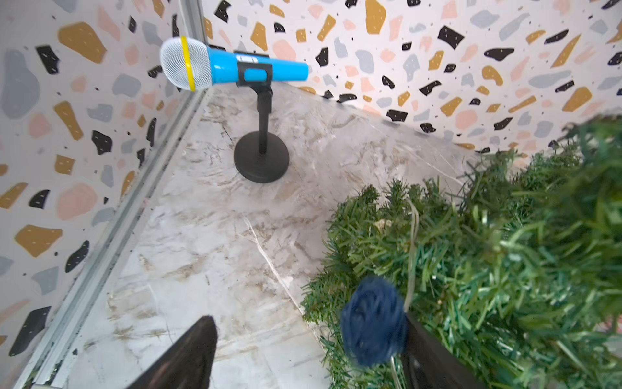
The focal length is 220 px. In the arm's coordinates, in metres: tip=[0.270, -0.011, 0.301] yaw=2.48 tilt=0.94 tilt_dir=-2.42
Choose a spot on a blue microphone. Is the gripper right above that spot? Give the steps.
Blue microphone: pixel (197, 66)
Going straight down, the gripper lands at: (265, 317)
Offset right in the picture: about -0.107 m
Offset up in the picture: about 0.241 m
Picture right, in the arm's axes = (cos(yaw), sin(yaw)) = (cos(2.48), sin(2.48)) = (-0.789, 0.614)
Picture up, in the arm's axes = (-sin(yaw), cos(yaw)) = (-0.614, -0.789)
Move = offset right * picture right + offset up * picture up = -0.107 * (-0.789, 0.614) + 0.241 * (-0.614, -0.789) = (-0.064, -0.256) m
New position = tip + move = (0.270, -0.011) + (-0.064, -0.256) = (0.206, -0.267) m
Length of the move = sqrt((-0.064)^2 + (-0.256)^2) = 0.264 m
Lined up (within 0.02 m)? 0.264 >= 0.02, so no
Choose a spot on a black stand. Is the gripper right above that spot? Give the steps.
Black stand: pixel (260, 153)
Going straight down, the gripper lands at: (265, 317)
Offset right in the picture: about -0.033 m
Offset up in the picture: about 0.281 m
Picture right, in the arm's axes = (cos(yaw), sin(yaw)) = (cos(2.48), sin(2.48)) = (-0.789, 0.614)
Picture up, in the arm's axes = (-sin(yaw), cos(yaw)) = (-0.614, -0.789)
Move = offset right * picture right + offset up * picture up = -0.033 * (-0.789, 0.614) + 0.281 * (-0.614, -0.789) = (-0.146, -0.242) m
New position = tip + move = (0.270, -0.011) + (-0.146, -0.242) = (0.124, -0.253) m
Length of the move = sqrt((-0.146)^2 + (-0.242)^2) = 0.283 m
Lined up (within 0.02 m)? 0.283 >= 0.02, so no
